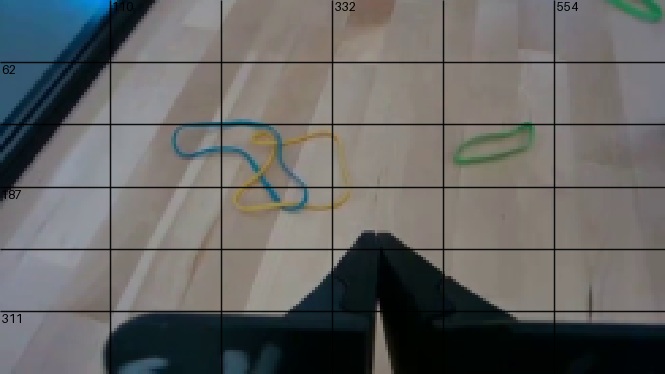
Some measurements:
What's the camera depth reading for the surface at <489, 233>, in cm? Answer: 26.2
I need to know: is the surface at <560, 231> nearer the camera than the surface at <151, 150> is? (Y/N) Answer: Y
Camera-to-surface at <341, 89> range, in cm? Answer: 33.5
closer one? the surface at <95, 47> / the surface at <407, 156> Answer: surface at <407, 156>
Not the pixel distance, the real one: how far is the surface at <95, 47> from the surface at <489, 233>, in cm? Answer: 43.1
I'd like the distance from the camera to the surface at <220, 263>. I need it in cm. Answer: 25.8
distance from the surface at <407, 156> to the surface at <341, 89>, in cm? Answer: 9.9
